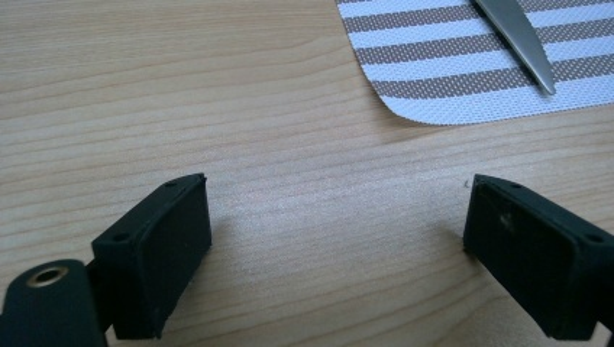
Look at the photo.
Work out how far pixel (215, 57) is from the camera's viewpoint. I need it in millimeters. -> Estimated at 141 mm.
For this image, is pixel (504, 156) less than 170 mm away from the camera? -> yes
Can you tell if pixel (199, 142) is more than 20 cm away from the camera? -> no
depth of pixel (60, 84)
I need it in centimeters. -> Looks like 13.3 cm.
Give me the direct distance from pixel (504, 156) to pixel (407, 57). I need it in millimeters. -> Approximately 59 mm.
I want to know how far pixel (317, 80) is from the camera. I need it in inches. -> Maybe 5.3 in.
